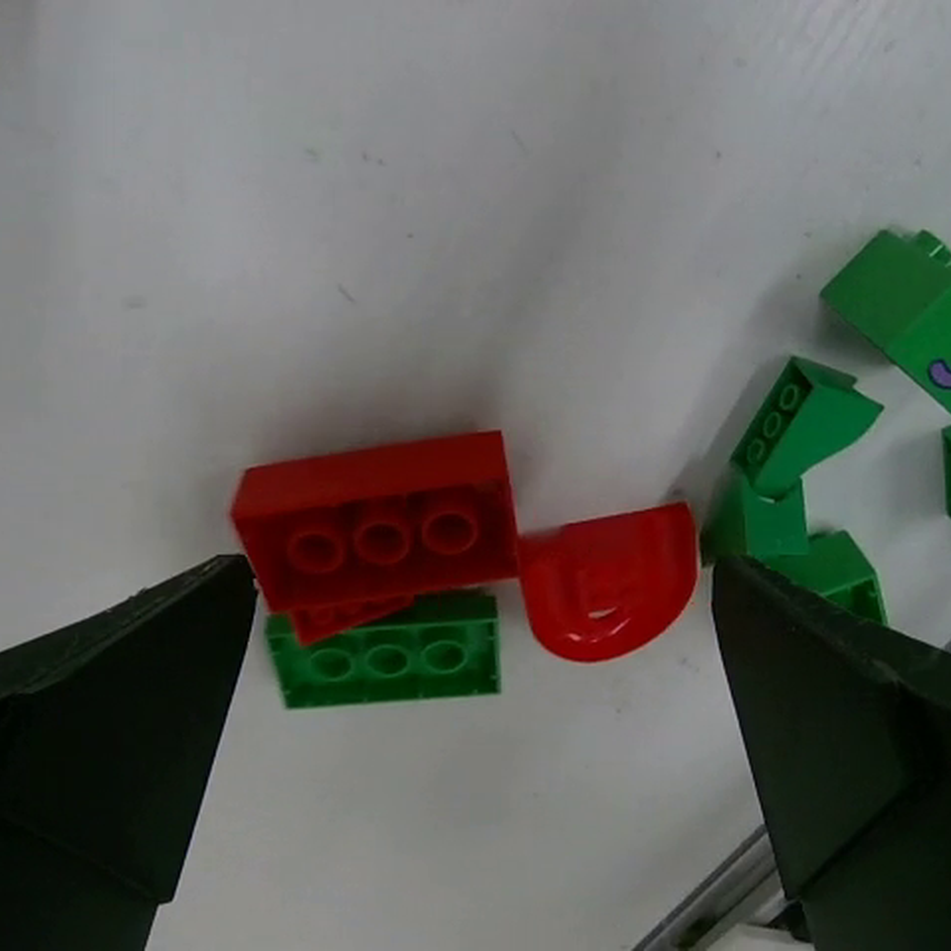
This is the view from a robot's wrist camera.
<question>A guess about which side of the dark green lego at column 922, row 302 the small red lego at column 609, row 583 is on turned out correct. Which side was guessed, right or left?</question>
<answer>Left.</answer>
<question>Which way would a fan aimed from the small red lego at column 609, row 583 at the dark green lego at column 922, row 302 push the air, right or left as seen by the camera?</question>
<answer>Right.</answer>
